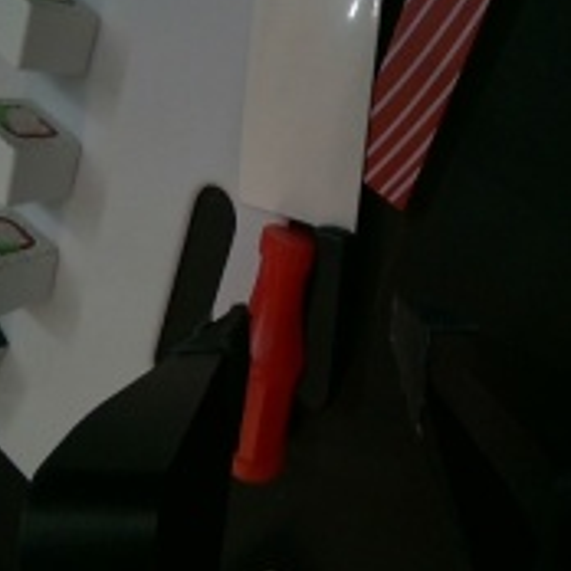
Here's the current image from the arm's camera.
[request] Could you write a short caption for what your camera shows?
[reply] A dim close-up of black gripper jaws around a red handle, beside a white surface with small white blocks.
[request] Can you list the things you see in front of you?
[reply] I see a red handle, a broad pale blade-like piece, a red strip with white stripes, some white blocks, a dark rounded bar and a white surface.
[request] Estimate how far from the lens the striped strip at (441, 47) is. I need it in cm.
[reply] 16.0 centimeters.
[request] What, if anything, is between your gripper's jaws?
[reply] A red handle-shaped object is between the jaws, though it's hard to tell whether they are gripping it firmly.
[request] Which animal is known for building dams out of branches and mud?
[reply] The beaver
